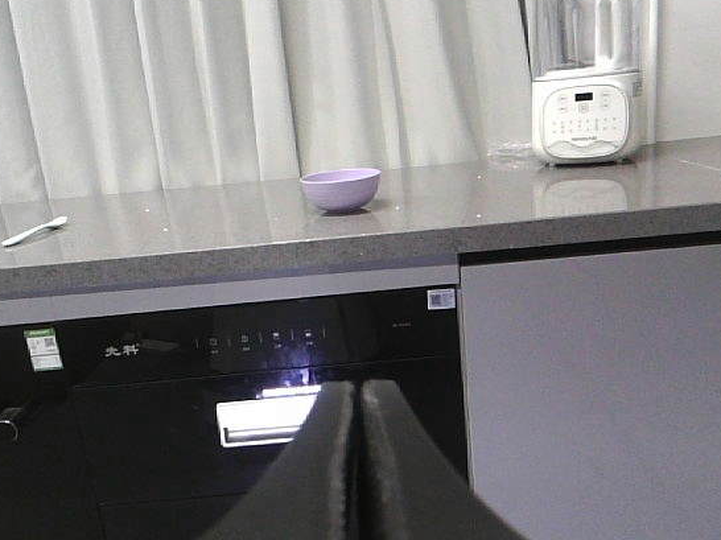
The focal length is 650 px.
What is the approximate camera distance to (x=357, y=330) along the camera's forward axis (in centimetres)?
95.7

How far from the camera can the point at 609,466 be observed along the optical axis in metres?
1.010

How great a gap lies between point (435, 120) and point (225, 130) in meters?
0.474

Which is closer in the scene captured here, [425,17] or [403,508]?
[403,508]

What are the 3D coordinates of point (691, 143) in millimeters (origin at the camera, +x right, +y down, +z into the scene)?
(698, -268, 1401)

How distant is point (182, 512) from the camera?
1.049 meters

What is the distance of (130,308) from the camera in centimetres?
94.9

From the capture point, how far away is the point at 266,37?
1430 millimetres

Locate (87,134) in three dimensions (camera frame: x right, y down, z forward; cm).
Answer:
(-62.5, -31.2, 151.6)

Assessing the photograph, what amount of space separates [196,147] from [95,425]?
72.6 centimetres

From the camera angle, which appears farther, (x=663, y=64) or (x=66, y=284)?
(x=663, y=64)

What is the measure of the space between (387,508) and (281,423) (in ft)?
3.129

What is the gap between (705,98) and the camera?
1.447 m

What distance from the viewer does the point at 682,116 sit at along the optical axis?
1.459 meters

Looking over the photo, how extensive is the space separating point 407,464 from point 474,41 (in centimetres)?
149.3

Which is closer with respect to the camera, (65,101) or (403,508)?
(403,508)

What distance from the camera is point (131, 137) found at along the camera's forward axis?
1.505 meters

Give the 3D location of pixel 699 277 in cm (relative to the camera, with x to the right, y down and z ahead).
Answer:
(46.6, 1.1, 91.5)

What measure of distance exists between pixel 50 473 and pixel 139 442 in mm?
150

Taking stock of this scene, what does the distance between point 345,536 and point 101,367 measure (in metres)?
0.987

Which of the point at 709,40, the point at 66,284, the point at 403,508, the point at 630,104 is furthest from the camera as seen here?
the point at 709,40

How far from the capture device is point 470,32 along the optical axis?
57.40 inches

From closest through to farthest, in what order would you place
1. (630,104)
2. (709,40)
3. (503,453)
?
(503,453) < (630,104) < (709,40)
